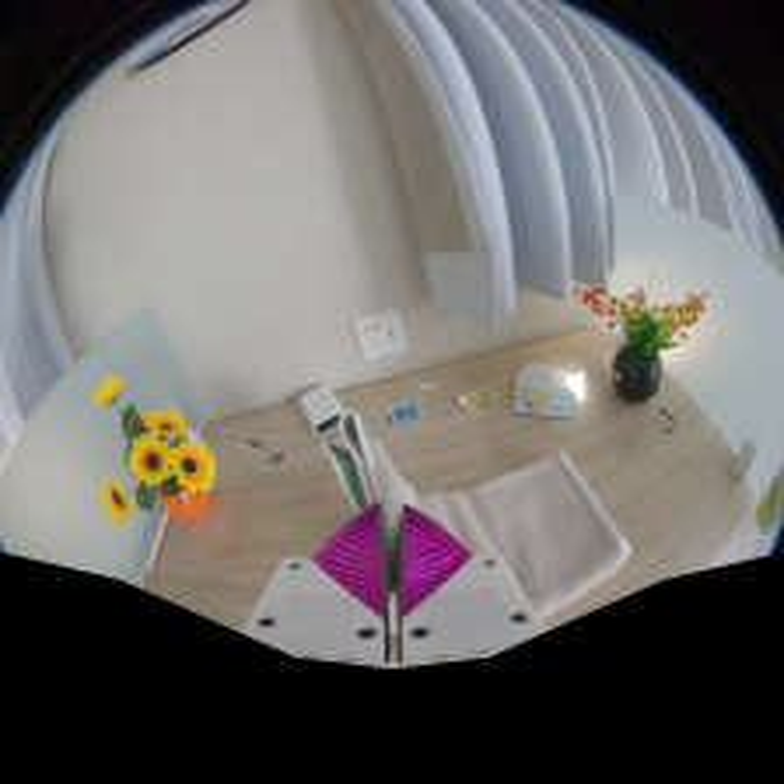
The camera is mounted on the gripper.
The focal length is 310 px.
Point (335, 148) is 18.0 in above the work surface.
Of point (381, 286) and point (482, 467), point (482, 467) is lower.
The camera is 13.3 in above the work surface.
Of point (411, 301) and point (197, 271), point (411, 301) is lower.
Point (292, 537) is 0.0 in above the work surface.
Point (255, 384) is 2.5 in above the work surface.
